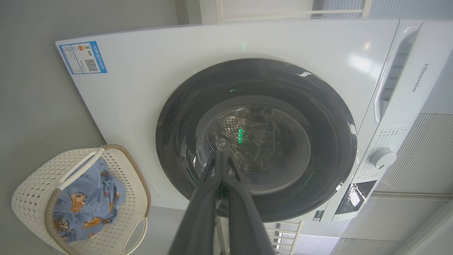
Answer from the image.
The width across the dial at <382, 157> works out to 0.049 m.
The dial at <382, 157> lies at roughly 0.373 m from the camera.
